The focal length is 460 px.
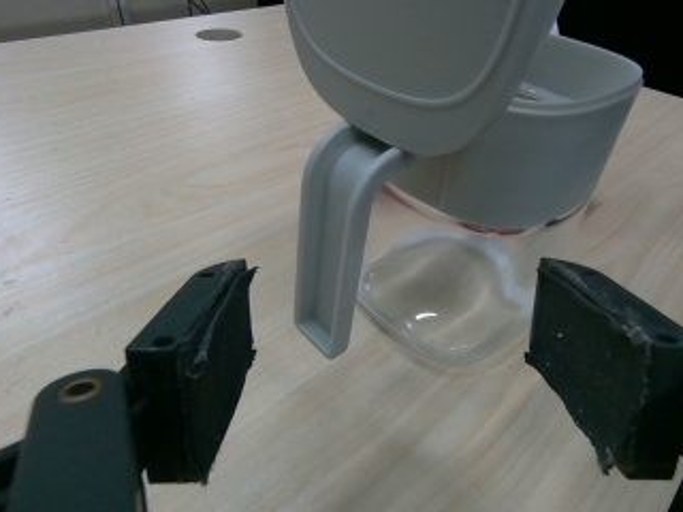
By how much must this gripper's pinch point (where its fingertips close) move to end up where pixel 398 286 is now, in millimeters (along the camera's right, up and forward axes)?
(13, -7, 99)

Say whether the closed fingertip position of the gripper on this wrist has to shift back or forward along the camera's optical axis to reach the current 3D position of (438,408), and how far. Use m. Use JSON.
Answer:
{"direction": "forward", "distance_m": 0.052}

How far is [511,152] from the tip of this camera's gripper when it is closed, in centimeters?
4.6

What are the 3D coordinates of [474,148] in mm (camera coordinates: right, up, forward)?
(35, 28, 120)

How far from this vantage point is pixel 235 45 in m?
0.48

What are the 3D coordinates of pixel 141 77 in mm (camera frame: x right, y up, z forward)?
(-169, 151, 396)

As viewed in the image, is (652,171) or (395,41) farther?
(652,171)

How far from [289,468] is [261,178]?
17.9 cm

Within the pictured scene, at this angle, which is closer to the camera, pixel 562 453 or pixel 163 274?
pixel 562 453

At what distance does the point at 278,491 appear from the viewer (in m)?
0.14

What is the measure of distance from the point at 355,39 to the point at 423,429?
12.4cm

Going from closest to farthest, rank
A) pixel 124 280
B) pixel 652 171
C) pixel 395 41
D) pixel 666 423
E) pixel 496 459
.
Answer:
pixel 666 423, pixel 395 41, pixel 496 459, pixel 124 280, pixel 652 171

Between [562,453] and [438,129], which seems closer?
[438,129]

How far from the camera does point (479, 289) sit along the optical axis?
21.3cm

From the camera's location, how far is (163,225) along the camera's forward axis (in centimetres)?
24.1

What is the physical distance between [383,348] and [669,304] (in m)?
0.14

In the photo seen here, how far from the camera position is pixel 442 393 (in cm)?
17.0

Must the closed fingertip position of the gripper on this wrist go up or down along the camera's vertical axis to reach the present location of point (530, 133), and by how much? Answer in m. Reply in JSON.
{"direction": "up", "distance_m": 0.038}

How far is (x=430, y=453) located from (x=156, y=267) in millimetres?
144

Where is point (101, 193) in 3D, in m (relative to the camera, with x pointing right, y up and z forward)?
(-0.133, 0.035, 0.260)

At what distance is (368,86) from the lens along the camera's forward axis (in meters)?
0.11

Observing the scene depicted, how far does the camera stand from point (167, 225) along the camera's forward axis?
0.24 meters

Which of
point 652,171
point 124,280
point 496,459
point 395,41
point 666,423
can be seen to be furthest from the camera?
point 652,171

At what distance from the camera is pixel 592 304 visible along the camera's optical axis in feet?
0.26

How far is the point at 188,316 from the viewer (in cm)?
7.4

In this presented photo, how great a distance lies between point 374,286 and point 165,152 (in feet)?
0.57

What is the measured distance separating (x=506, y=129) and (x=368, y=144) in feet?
0.12
